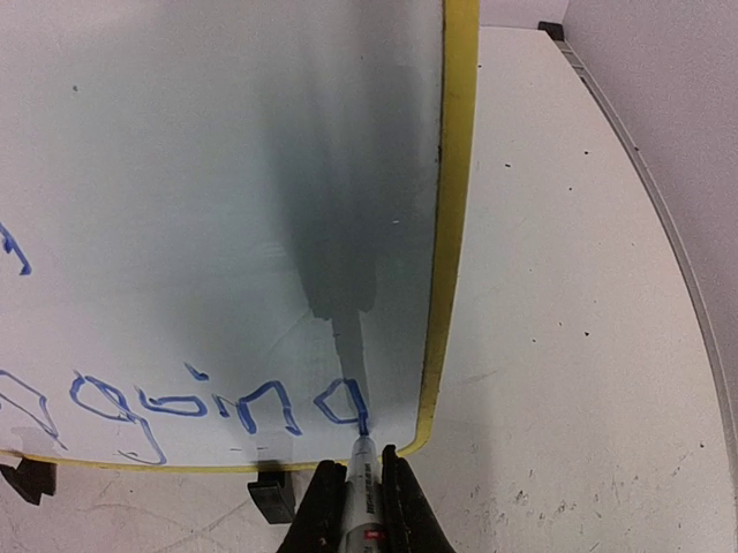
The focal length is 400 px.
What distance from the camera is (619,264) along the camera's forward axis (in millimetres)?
224

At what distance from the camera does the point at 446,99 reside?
0.06 metres

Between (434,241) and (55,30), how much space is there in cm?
8.4

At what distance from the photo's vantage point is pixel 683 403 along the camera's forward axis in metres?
0.18

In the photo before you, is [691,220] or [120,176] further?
[691,220]

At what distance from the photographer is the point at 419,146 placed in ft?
0.22

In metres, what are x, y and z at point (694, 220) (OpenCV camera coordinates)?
(0.259, -0.042, 0.231)

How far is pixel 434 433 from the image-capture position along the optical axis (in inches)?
7.40

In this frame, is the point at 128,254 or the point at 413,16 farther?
the point at 128,254

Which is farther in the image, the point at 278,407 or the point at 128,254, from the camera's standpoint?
the point at 278,407

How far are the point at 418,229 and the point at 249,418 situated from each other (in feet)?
0.29

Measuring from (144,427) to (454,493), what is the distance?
5.72 inches

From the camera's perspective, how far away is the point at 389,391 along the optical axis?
12.1cm

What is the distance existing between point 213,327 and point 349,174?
0.173ft

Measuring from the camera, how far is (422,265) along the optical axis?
0.09 metres

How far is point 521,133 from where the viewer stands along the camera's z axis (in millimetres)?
274

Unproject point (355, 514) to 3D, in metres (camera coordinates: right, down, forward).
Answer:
(-0.001, 0.046, 0.068)
